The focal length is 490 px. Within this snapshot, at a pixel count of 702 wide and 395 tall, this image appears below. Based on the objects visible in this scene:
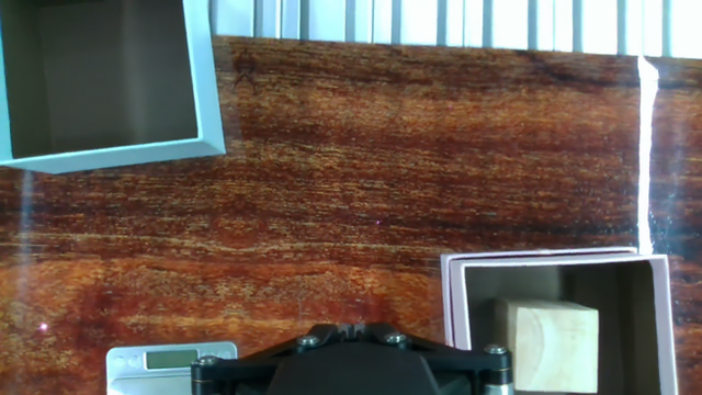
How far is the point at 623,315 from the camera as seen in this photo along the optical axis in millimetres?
418

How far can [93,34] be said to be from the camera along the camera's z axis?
0.43 meters

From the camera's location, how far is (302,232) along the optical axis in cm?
42.7

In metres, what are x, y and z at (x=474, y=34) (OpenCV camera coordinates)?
(0.105, -0.150, 0.437)

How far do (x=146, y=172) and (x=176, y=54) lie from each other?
0.10m

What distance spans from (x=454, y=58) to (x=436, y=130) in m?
0.06

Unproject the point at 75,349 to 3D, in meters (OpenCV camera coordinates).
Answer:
(-0.237, 0.122, 0.420)

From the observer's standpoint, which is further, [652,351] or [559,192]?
[559,192]

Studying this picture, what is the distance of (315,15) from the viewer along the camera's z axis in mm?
436

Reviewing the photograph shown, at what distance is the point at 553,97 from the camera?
0.43 m

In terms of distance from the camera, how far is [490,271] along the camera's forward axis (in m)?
0.42

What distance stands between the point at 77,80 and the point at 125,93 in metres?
0.04

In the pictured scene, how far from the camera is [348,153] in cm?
43.1

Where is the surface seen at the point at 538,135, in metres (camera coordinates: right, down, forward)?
(0.160, -0.060, 0.434)

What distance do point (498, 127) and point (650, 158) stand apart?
0.14m

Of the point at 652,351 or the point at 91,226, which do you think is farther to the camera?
the point at 91,226

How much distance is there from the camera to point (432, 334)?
0.42 metres

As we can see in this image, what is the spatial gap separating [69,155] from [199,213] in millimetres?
109

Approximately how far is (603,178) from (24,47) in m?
0.49

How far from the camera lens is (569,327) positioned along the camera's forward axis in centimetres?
36.1
